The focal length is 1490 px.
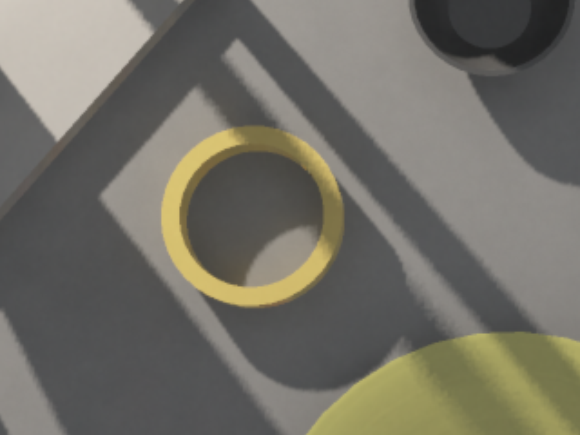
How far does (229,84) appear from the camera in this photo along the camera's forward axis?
821mm

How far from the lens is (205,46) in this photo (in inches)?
32.49

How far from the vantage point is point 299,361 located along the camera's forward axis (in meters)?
0.80

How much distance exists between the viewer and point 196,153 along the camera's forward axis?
79.4cm
